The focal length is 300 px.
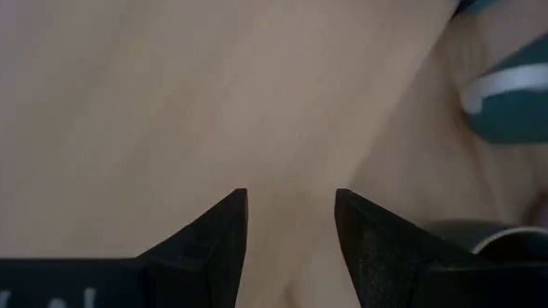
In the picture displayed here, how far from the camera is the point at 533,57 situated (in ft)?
0.705

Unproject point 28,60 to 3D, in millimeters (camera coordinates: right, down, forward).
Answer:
(-114, -43, 135)

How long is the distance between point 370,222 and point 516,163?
0.314 m

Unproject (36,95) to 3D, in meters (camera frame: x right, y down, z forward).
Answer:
(-0.109, -0.027, 0.134)

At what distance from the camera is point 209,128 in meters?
0.137

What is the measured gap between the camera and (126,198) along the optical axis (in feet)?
0.432

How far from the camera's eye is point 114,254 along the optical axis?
0.423 feet

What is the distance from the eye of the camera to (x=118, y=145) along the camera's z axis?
0.134 m

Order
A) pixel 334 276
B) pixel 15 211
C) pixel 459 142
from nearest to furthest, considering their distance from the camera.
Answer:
1. pixel 15 211
2. pixel 334 276
3. pixel 459 142

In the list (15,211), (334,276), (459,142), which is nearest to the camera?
(15,211)

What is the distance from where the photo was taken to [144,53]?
13.9 cm

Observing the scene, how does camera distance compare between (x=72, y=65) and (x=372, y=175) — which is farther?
(x=372, y=175)

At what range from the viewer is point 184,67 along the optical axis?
0.456ft

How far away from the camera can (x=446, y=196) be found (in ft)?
0.965

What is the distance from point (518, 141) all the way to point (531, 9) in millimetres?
164

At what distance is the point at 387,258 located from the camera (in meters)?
0.070

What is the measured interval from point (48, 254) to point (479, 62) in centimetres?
38.8

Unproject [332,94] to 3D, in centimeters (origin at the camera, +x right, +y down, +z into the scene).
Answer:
(2.8, -2.8, 14.2)

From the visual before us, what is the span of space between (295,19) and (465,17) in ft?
0.881

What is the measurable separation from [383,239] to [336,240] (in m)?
0.219

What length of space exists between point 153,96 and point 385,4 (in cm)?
12.1

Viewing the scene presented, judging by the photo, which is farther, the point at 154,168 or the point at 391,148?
the point at 391,148

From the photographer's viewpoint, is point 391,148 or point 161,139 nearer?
point 161,139
